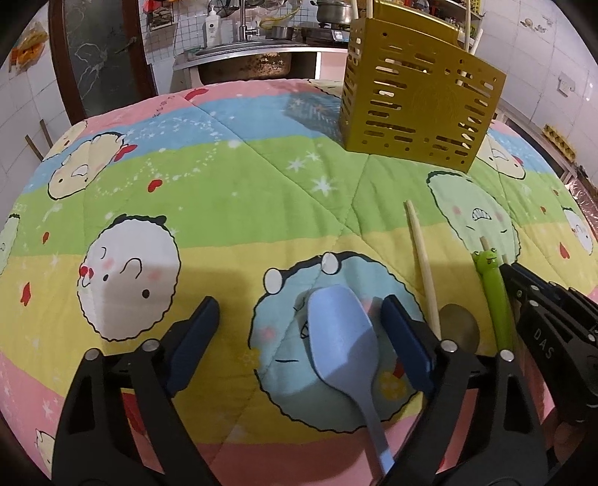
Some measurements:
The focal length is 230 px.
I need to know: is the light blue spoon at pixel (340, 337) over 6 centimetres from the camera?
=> Yes.
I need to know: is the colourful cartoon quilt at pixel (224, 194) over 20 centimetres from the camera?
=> No.
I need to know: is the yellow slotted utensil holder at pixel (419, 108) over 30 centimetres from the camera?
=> No.
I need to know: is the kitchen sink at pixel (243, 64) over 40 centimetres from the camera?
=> Yes.
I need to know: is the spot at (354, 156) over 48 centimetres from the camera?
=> No.
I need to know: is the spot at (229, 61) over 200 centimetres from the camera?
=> No.
